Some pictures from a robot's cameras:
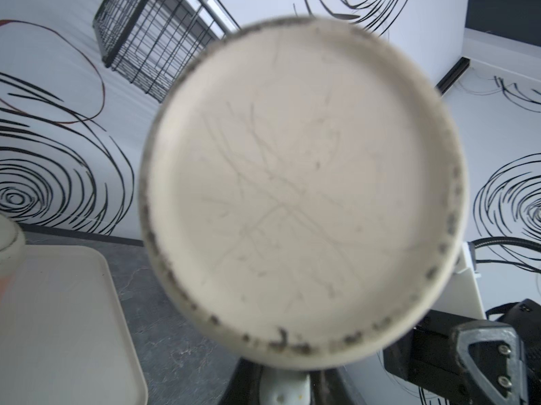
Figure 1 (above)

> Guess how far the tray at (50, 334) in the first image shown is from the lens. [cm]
I'd estimate 30.3 centimetres.
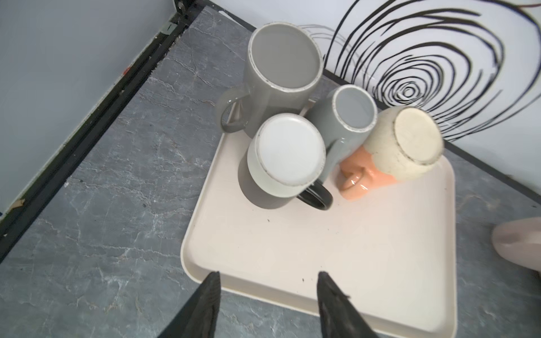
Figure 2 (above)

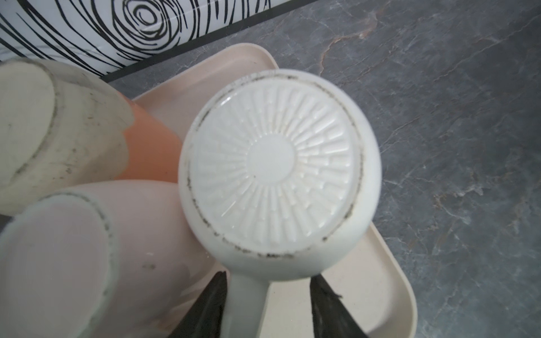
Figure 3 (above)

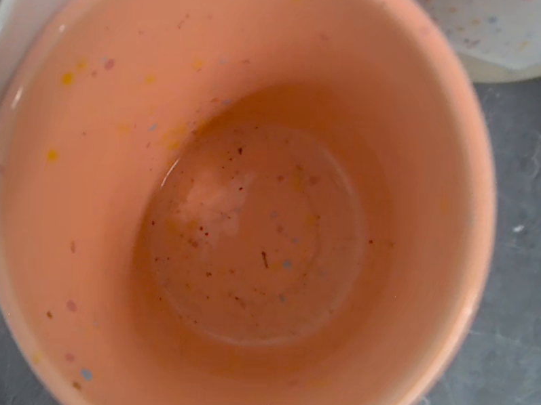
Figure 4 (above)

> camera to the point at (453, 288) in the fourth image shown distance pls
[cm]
About 7.5 centimetres.
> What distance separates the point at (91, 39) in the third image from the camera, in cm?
Its depth is about 21.7 centimetres.
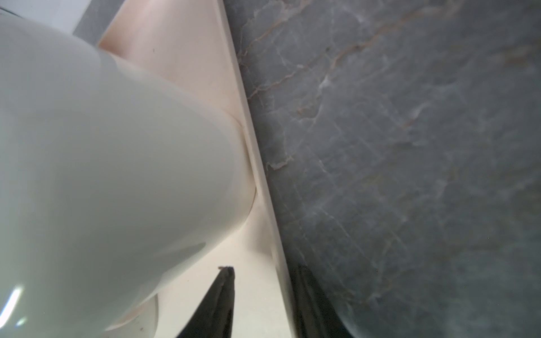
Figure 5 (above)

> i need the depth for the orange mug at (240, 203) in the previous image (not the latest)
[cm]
Depth: 16.8 centimetres.
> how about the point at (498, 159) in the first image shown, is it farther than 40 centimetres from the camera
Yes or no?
Yes
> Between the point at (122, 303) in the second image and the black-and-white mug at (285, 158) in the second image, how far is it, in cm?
About 23.1 centimetres, straight-line.
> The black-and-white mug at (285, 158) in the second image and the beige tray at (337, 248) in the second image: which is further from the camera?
It would be the beige tray.
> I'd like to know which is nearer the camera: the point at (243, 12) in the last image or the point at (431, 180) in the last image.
The point at (431, 180) in the last image sits closer.
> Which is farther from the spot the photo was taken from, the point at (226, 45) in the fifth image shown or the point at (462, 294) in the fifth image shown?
Farther: the point at (226, 45) in the fifth image shown
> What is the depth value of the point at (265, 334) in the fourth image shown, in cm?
Its depth is about 15.9 centimetres.
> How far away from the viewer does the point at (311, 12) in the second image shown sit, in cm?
About 30.5 centimetres.
